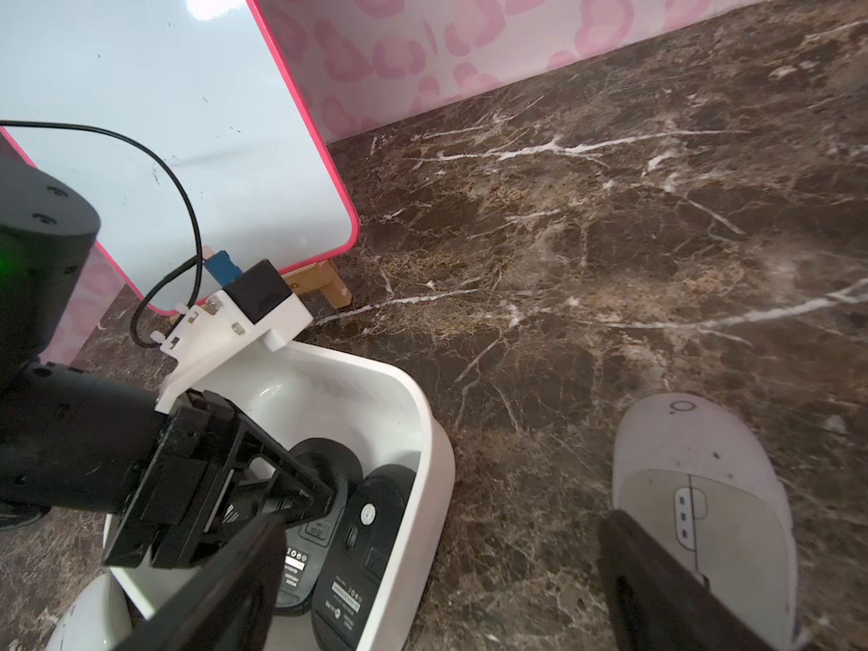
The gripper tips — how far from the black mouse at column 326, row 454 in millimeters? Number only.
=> 166
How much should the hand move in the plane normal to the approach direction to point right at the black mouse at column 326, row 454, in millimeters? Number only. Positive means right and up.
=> -74, -91
